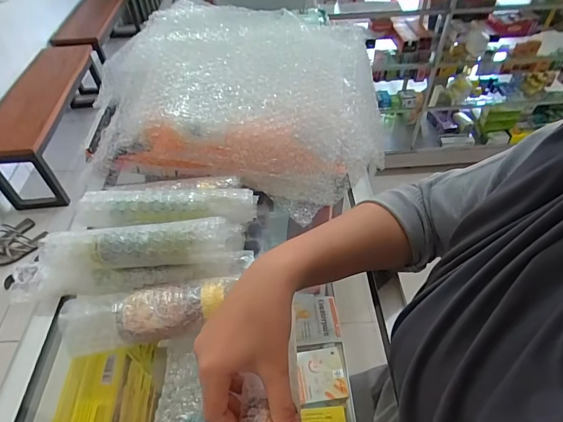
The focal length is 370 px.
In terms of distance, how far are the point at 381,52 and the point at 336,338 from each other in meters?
1.564

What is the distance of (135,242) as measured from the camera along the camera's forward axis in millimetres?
369

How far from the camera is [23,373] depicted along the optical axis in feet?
1.293

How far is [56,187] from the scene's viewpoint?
1842 mm

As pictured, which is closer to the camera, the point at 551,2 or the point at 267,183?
the point at 267,183

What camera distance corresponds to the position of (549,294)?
0.692 ft

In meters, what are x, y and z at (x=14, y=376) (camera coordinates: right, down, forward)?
(-0.279, 0.173, 0.391)

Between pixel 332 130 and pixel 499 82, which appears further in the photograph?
pixel 499 82

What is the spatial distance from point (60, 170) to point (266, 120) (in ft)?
6.018

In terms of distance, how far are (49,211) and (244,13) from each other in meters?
1.696

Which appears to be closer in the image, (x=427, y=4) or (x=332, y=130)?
(x=332, y=130)

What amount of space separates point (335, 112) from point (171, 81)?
0.222 m

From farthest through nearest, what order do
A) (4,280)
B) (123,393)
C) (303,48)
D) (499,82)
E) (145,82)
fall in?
(499,82)
(4,280)
(303,48)
(145,82)
(123,393)

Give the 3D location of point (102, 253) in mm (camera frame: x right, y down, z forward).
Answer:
(-177, 42, 370)

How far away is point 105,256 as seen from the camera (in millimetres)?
372

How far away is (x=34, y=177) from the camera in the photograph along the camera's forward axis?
1.847 m

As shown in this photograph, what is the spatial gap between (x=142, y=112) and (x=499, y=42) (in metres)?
1.870

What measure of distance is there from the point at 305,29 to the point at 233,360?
20.86 inches

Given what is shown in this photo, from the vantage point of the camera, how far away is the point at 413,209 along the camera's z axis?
0.373m

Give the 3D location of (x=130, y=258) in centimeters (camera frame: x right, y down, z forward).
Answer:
(-15.0, 4.7, 37.1)

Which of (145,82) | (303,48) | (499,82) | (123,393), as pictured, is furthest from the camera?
(499,82)

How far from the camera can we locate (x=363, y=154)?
51.8 cm

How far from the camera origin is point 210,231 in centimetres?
36.8
